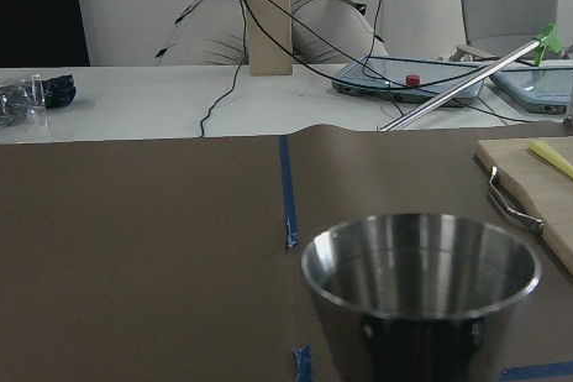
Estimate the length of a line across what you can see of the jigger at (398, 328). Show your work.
Actual size ≈ 6.5 cm
Opposite edges: (322, 328), (513, 328)
Size in the image = 513 − 322 = 191 px
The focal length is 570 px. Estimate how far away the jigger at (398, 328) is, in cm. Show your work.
Distance from the camera = focal length × actual size / size in the image = 570 × 6.5 / 191 = 19.4 cm
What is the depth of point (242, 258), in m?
0.45
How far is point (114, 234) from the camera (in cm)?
47.8
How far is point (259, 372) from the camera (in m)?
0.35
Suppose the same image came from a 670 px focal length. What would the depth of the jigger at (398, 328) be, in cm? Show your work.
Distance from the camera = focal length × actual size / size in the image = 670 × 6.5 / 191 = 22.8 cm
